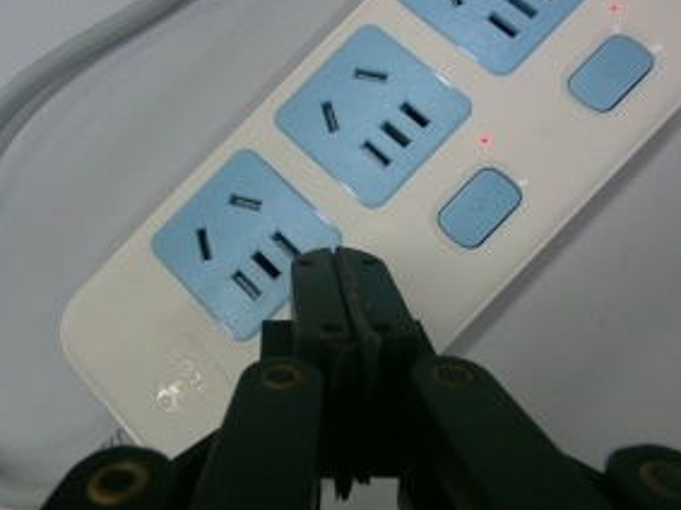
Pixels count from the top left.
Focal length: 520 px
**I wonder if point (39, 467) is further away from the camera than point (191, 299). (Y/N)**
Y

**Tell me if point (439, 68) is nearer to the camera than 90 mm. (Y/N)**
N

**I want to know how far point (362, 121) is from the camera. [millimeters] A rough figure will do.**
approximately 123 mm

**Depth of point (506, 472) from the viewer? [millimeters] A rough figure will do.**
approximately 55 mm

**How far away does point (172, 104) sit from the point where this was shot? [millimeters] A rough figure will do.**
approximately 159 mm

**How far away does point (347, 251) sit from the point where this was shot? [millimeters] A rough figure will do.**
approximately 113 mm

